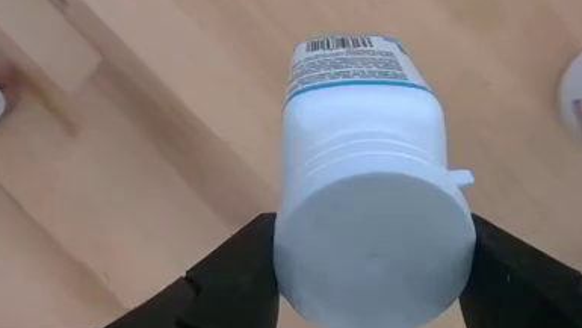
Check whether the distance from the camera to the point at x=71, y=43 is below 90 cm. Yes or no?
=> yes
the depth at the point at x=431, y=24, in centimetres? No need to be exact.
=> about 22 cm
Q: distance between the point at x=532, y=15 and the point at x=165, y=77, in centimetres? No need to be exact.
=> about 17 cm
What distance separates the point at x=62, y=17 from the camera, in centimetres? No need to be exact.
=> about 40 cm
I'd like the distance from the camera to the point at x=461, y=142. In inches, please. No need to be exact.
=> about 9 in
